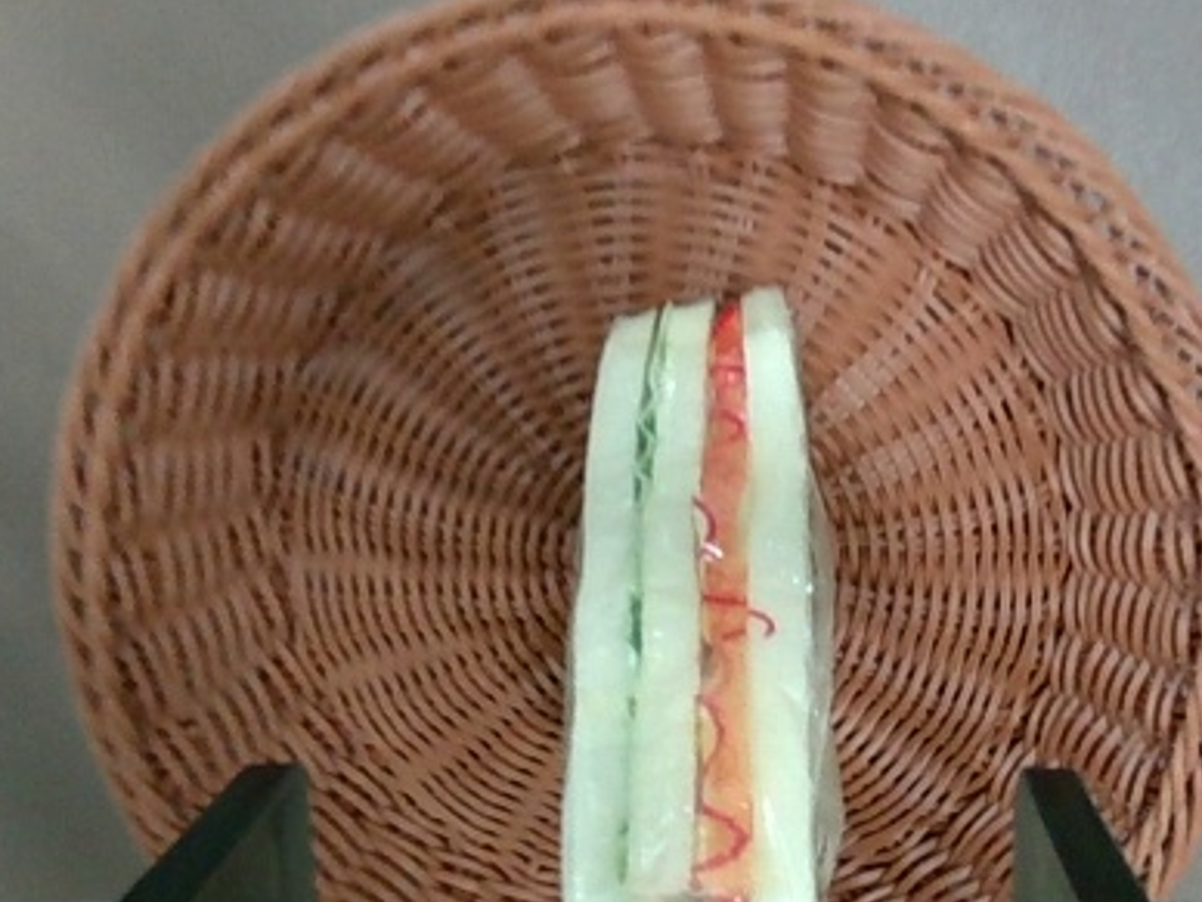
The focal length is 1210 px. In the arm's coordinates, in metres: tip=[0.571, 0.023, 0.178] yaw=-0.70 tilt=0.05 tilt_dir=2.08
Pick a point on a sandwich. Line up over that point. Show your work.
Sandwich: pixel (695, 661)
Spot straight below the gripper: (720, 593)
Error right in the image ≈ -0.005 m
Error up in the image ≈ -0.012 m
Image right, in the arm's axes = (cos(yaw), sin(yaw)) = (cos(-0.70), sin(-0.70)) = (0.765, -0.644)
Image up, in the arm's axes = (-sin(yaw), cos(yaw)) = (0.644, 0.765)
Move = error right × image right + error up × image up = -0.005 × (0.765, -0.644) + (-0.012) × (0.644, 0.765) = (-0.012, -0.006) m
New position = tip + move = (0.571, 0.023) + (-0.012, -0.006) = (0.559, 0.017) m
Length of the move = √((-0.012)² + (-0.006)²) = 0.013 m
Lined up before moving (within 0.02 m)? 0.013 < 0.02, so yes
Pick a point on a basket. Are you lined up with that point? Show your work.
Basket: pixel (320, 568)
Spot straight below the gripper: (720, 593)
Error right in the image ≈ -0.117 m
Error up in the image ≈ -0.018 m (measured parallel to the ground, though from here the point appears above the landing spot)
Image right, in the arm's axes = (cos(yaw), sin(yaw)) = (cos(-0.70), sin(-0.70)) = (0.765, -0.644)
Image up, in the arm's axes = (-sin(yaw), cos(yaw)) = (0.644, 0.765)
Move = error right × image right + error up × image up = -0.117 × (0.765, -0.644) + (-0.018) × (0.644, 0.765) = (-0.101, 0.062) m
New position = tip + move = (0.571, 0.023) + (-0.101, 0.062) = (0.470, 0.085) m
Length of the move = √((-0.101)² + 0.062²) = 0.119 m
Lined up (within 0.02 m)? 0.119 ≥ 0.02, so no
